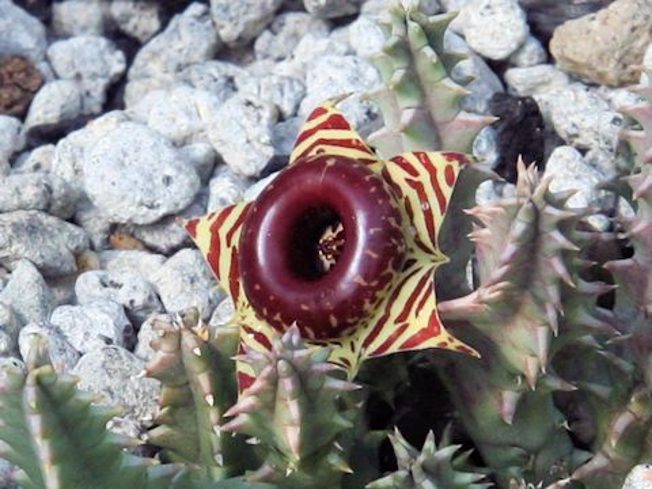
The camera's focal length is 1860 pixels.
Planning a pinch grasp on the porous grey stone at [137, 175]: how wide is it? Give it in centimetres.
2.1 cm
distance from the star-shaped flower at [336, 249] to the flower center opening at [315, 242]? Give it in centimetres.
0.6 cm
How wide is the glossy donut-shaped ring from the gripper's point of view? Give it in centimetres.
2.5 cm
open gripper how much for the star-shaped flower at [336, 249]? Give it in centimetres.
3.8 cm
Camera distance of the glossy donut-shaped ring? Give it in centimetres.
26.9 cm
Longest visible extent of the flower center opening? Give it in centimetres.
1.1 cm
